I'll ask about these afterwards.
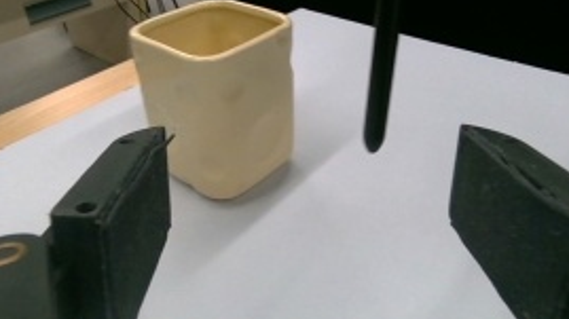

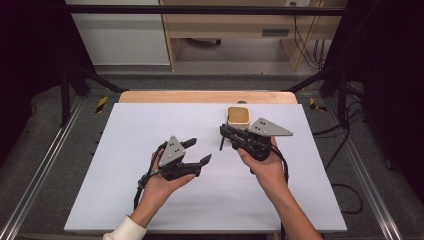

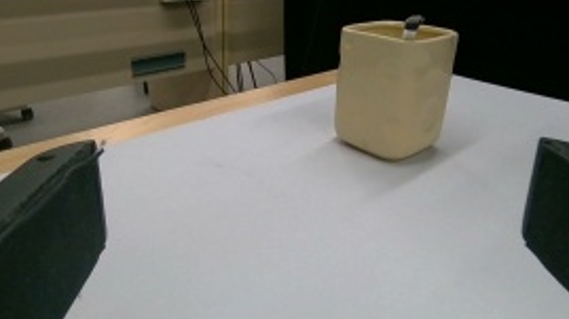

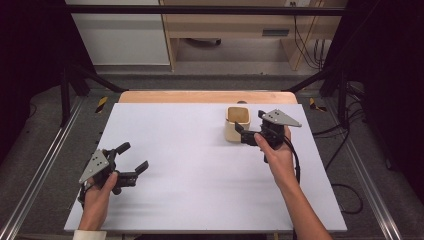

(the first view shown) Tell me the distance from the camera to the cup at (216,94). 0.257 m.
